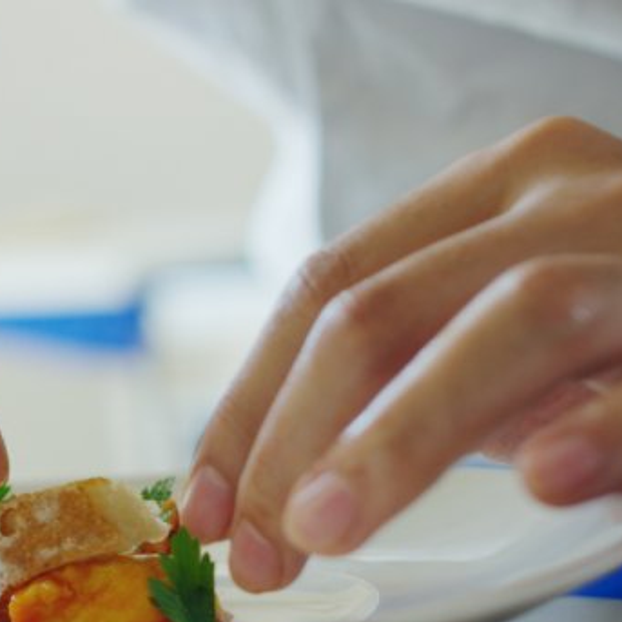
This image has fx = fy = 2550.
What is the depth value of pixel (124,593)?
1. 420 cm
2. 52 cm
3. 104 cm
4. 209 cm
=> 2. 52 cm
What is the depth value of the roasted vegetable piece at (93,608)?
1. 52 cm
2. 32 cm
3. 134 cm
4. 83 cm
=> 1. 52 cm
What is the depth value of pixel (19,553)?
1. 11 cm
2. 18 cm
3. 53 cm
4. 31 cm
=> 3. 53 cm
